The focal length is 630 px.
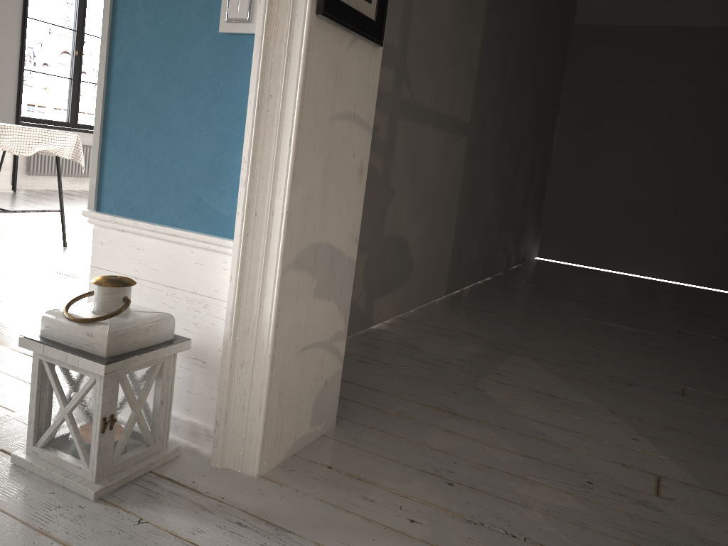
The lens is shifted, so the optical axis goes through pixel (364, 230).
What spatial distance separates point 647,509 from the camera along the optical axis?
5.64 ft

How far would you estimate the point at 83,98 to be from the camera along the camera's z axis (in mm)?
43761

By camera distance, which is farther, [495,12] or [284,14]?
[495,12]

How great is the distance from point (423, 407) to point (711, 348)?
2.40 metres

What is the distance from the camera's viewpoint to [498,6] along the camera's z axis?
431cm

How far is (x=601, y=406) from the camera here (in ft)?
8.19

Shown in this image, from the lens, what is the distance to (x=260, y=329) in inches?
62.9

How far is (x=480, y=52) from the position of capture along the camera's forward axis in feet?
13.5

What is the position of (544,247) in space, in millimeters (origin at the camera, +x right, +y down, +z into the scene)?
(2059, 195, 7185)

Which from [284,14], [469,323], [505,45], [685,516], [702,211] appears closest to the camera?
[284,14]

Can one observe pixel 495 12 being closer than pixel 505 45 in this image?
Yes

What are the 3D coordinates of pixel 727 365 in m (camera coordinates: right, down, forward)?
(1.96, 0.73, 3.39)

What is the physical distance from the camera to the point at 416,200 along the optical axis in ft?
11.6

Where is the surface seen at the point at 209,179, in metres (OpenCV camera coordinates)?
(-0.41, -0.14, 1.69)

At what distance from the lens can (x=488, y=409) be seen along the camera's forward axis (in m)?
2.31

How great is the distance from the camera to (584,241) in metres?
6.99

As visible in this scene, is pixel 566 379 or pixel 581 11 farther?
pixel 581 11

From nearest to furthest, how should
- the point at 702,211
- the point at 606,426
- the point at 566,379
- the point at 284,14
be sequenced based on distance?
1. the point at 284,14
2. the point at 606,426
3. the point at 566,379
4. the point at 702,211

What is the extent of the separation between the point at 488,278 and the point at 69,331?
4207 millimetres

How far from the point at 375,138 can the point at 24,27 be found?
5.78m

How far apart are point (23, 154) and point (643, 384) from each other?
3.77 m

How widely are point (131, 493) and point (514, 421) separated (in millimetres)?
1311

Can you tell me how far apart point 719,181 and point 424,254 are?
4.20m
